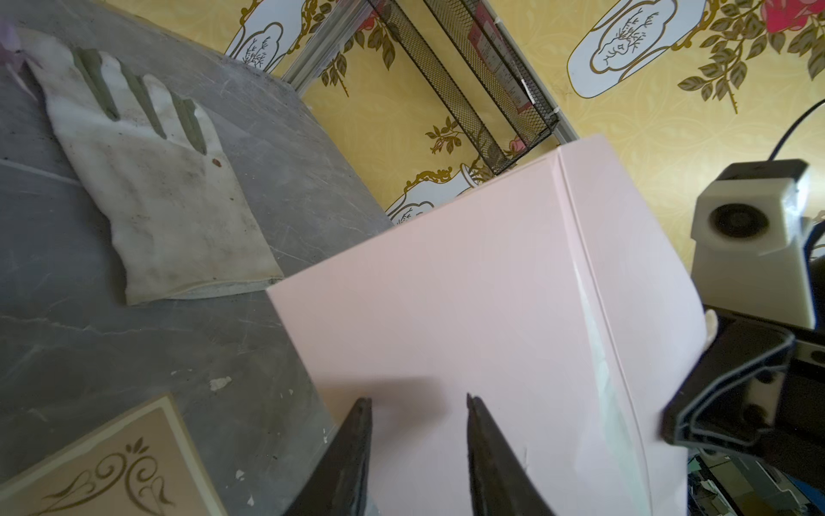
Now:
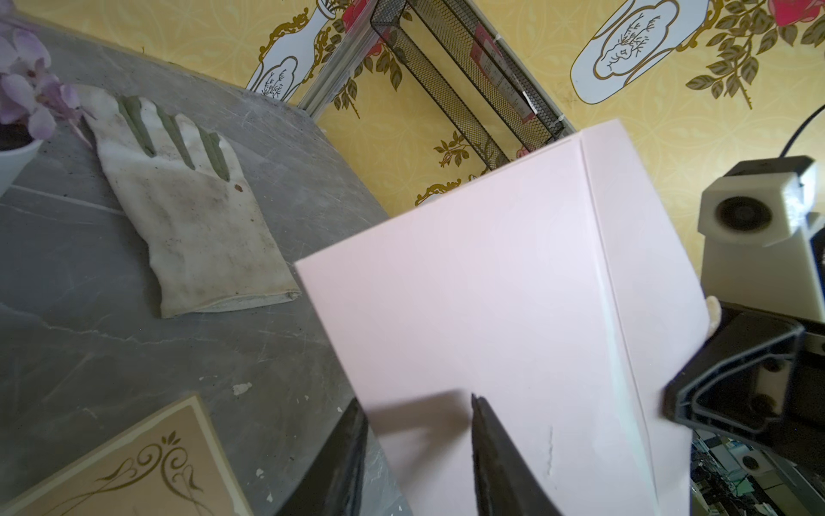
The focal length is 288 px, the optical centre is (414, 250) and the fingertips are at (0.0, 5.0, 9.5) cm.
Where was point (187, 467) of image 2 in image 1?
[156, 479]
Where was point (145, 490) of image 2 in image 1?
[105, 507]
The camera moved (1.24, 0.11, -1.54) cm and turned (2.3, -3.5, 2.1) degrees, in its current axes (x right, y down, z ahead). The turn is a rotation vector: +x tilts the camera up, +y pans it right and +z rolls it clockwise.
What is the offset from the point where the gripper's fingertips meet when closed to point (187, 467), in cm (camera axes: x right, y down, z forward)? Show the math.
In image 1: (156, 479)
Lens distortion: small
Corrected for the turn = (156, 479) rotated by (-2.3, 3.5, -2.1) degrees = (187, 495)
Shift in y = 495 − 467 = 28 px
Pixels from centre = 495 − 250 = 245 px
Depth = (focal length × move down − pixels from centre × move ahead) ÷ shift = (288 × 0.11 − 245 × (-1.54)) ÷ 28 = (31.68 − (-377.3)) ÷ 28 = 408.98 ÷ 28 = 14.6 cm
Right of the camera ≈ -11.6 cm
Down from the camera ≈ 10.3 cm
Offset = (right, down, depth) − fingertips = (-11.6, 10.3, 14.6) − (0.0, 5.0, 9.5) = (-11.6, 5.3, 5.1) cm
Is that point where the fingertips would close? no
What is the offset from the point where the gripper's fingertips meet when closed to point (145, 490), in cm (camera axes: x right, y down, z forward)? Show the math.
In image 1: (105, 507)
Lens distortion: small
Corrected for the turn = (105, 507) rotated by (-2.3, 3.5, -2.1) degrees = (140, 523)
Shift in y = 523 − 490 = 33 px
Pixels from centre = 523 − 250 = 273 px
Depth = (focal length × move down − pixels from centre × move ahead) ÷ shift = (288 × 0.11 − 273 × (-1.54)) ÷ 33 = (31.68 − (-420.42)) ÷ 33 = 452.1 ÷ 33 = 13.7 cm
Right of the camera ≈ -12.9 cm
Down from the camera ≈ 10.7 cm
Offset = (right, down, depth) − fingertips = (-12.9, 10.7, 13.7) − (0.0, 5.0, 9.5) = (-12.9, 5.7, 4.2) cm
Is that point where the fingertips would close? no
